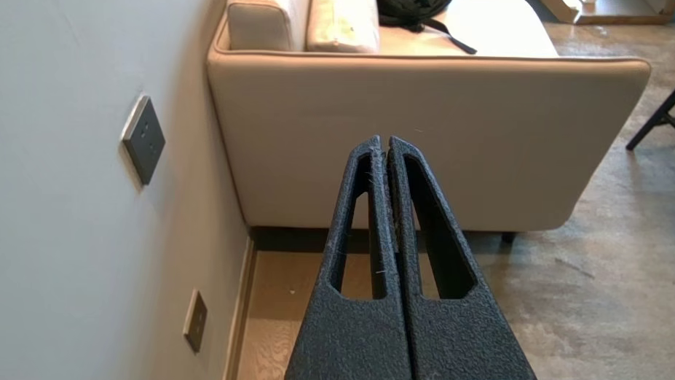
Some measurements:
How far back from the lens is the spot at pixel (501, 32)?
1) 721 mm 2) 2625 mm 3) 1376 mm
3

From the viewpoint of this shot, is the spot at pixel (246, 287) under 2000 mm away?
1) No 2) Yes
2

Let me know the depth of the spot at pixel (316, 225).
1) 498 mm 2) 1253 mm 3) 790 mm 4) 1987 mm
2

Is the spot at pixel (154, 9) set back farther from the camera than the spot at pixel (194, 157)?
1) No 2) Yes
1

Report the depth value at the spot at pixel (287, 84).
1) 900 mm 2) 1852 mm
1

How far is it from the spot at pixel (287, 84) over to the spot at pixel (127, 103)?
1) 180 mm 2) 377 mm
2

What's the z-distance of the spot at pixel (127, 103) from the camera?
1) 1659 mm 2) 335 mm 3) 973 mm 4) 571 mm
4

